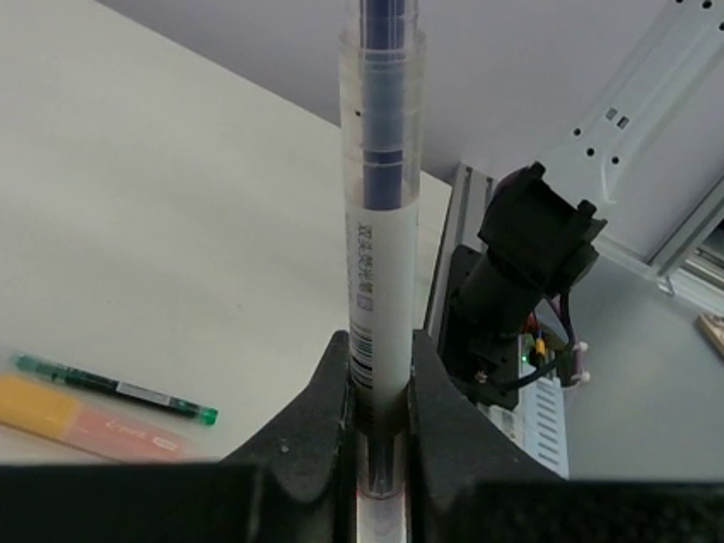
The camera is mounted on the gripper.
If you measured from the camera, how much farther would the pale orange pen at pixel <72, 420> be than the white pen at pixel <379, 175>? Around 26.3 cm deeper.
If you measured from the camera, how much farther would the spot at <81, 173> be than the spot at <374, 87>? Around 44.0 cm deeper.
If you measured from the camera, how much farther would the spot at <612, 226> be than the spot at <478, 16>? Around 11.3 cm deeper.
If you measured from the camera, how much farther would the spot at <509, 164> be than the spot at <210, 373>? Around 40.8 cm deeper.
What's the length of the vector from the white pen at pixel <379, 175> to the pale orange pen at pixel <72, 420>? approx 31.7 cm
